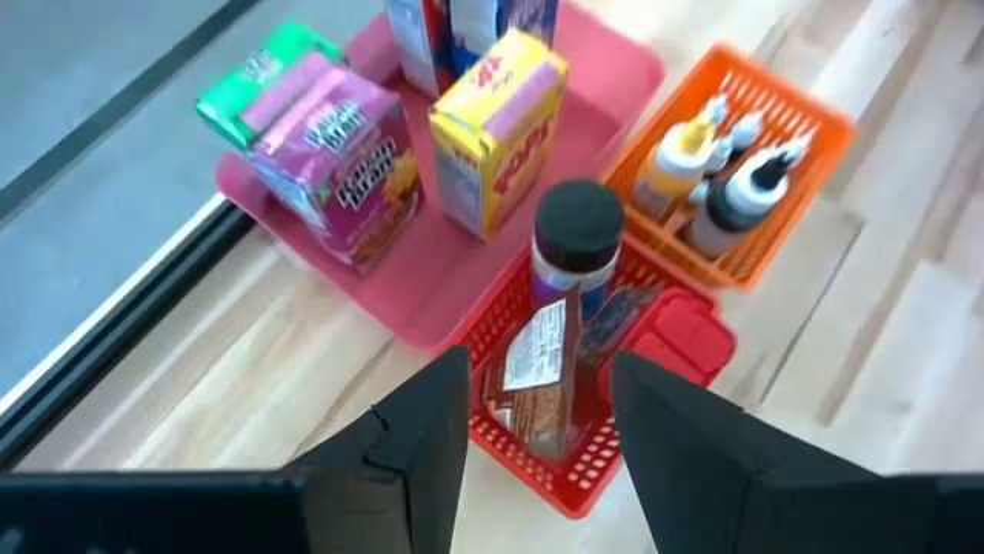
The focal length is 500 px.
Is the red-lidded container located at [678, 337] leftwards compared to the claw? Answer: No.
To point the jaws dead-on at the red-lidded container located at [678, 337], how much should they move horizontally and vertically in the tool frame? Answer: Right 7.8cm and down 5.3cm.
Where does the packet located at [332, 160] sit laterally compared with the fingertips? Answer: Left 9.1cm.
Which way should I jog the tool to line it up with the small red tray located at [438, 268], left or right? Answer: Left.
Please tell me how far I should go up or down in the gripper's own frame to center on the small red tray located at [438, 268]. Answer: Down 5.8cm.
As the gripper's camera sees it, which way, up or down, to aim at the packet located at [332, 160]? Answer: Up.
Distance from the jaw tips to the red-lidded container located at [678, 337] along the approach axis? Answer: 12.3cm.
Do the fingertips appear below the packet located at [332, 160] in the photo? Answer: Yes.
